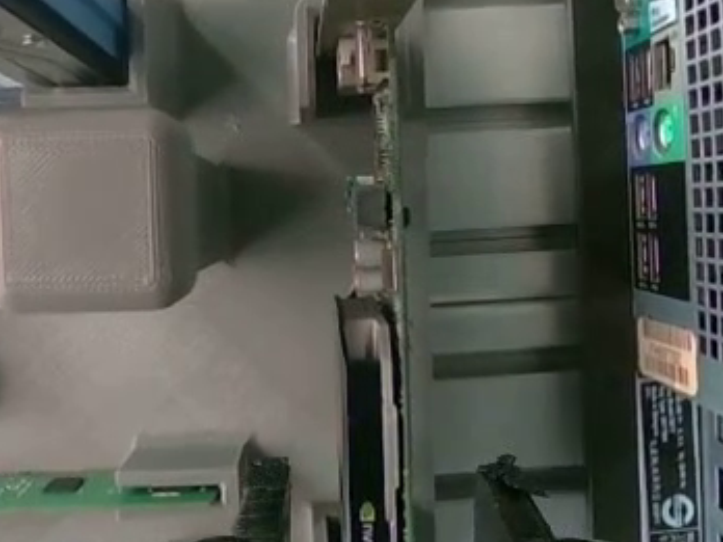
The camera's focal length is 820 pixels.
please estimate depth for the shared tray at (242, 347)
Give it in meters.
0.26 m
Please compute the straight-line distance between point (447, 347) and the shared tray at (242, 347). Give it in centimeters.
7 cm
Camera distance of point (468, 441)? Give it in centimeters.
27 cm
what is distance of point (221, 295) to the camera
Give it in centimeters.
26 cm
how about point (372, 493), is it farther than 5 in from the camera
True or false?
True
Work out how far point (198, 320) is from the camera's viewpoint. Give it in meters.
0.26 m
